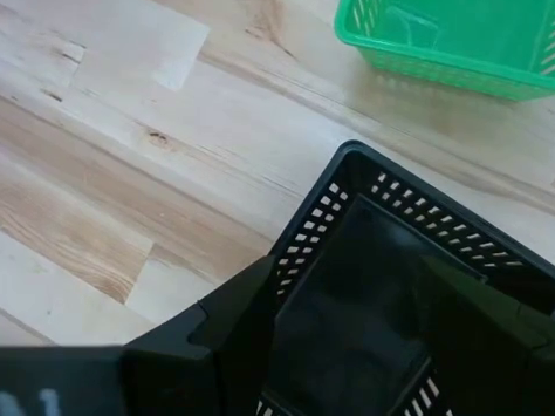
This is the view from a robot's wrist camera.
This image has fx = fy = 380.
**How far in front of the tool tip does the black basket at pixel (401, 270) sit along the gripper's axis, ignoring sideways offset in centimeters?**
8.9

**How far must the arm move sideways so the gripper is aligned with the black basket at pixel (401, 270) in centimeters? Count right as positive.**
3.9

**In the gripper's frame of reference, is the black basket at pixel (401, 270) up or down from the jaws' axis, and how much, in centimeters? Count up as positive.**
-5.0

